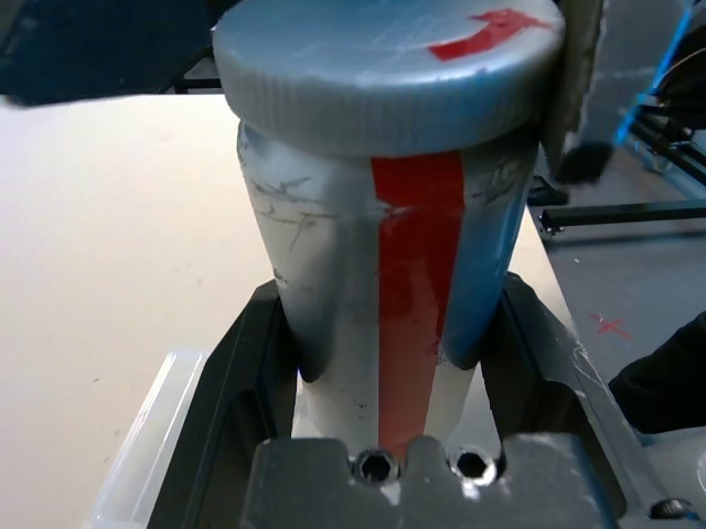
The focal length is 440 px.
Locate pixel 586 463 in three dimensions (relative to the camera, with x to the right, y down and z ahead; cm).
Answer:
(3.5, 3.0, 6.6)

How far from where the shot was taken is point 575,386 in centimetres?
8.3

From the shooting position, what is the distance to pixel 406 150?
6.3 cm

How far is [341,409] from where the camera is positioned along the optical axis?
0.383ft

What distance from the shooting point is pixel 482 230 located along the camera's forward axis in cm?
7.7

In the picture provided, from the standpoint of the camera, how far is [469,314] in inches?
3.71

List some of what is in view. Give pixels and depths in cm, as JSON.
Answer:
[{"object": "bottle", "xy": [386, 220], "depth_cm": 7.1}]

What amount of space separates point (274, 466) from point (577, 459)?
0.152 ft

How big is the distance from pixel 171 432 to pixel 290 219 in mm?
176

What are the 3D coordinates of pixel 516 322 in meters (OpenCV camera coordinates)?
(0.037, 0.013, 0.100)

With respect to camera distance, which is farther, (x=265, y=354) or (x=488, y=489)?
(x=265, y=354)

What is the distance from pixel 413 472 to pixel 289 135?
0.054m

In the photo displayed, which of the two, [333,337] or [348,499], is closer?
[348,499]

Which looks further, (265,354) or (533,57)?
(265,354)

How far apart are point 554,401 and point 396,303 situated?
37mm

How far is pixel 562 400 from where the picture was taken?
0.085 meters

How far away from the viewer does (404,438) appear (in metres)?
0.123

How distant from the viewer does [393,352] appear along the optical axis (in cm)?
9.5
